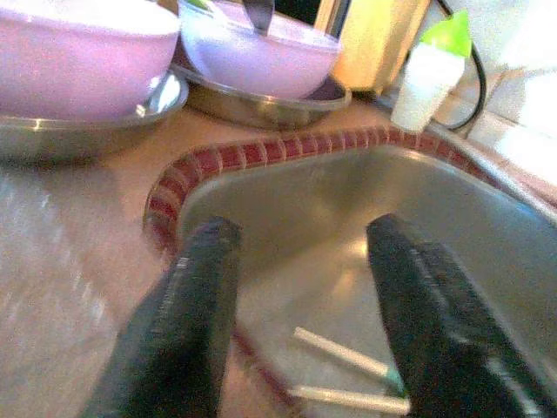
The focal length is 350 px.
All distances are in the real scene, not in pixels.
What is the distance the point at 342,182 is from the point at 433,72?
0.135m

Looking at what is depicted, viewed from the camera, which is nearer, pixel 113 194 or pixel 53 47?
pixel 53 47

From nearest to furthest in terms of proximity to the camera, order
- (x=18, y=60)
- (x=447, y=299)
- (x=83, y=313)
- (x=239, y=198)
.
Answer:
(x=447, y=299) < (x=83, y=313) < (x=18, y=60) < (x=239, y=198)

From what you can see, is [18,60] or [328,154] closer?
[18,60]

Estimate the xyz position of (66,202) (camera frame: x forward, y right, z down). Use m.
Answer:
(0.146, -0.089, -0.001)

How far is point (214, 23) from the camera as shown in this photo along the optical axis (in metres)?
0.250

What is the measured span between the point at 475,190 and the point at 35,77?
353mm

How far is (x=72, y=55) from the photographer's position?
0.137 metres

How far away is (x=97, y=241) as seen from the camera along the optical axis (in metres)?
0.132

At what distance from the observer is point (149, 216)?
15.2cm

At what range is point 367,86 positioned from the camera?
0.388m

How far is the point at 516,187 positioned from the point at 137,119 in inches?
12.93

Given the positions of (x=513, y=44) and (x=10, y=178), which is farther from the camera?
(x=513, y=44)

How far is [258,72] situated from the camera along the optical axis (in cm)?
25.5

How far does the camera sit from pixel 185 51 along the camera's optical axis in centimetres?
28.4

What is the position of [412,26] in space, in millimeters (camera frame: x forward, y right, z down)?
(398, 155, -203)

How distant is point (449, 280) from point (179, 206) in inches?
5.37

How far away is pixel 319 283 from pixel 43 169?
266 millimetres

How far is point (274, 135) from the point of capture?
26.6cm

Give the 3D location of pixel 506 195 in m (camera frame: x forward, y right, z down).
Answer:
(0.324, 0.214, -0.008)

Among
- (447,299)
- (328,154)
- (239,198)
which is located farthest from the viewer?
(328,154)

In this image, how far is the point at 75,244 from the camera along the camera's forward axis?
5.06 inches

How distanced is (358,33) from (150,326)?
342 mm
